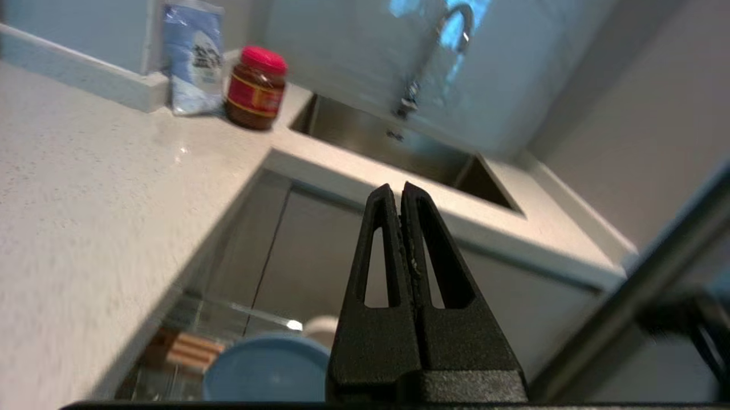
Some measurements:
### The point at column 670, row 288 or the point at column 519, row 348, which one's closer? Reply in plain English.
The closer one is the point at column 670, row 288.

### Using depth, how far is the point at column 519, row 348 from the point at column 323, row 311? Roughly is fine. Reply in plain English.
Around 41cm, point to point.

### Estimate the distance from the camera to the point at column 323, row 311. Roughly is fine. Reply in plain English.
Looks like 74cm.

